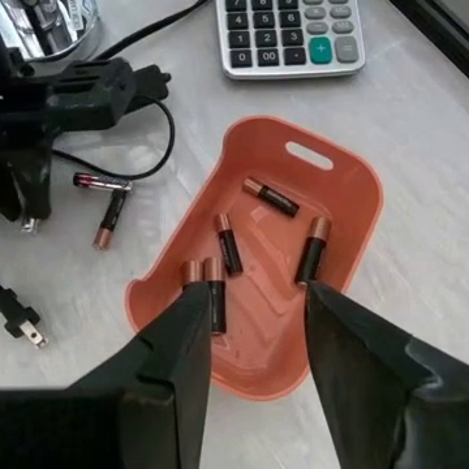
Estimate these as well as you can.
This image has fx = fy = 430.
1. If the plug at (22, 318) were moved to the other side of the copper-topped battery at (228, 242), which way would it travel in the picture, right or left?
Right
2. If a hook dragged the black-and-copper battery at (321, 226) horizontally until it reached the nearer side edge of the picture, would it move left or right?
Right
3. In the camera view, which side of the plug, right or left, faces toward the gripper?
Right
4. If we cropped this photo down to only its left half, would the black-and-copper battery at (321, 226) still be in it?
No
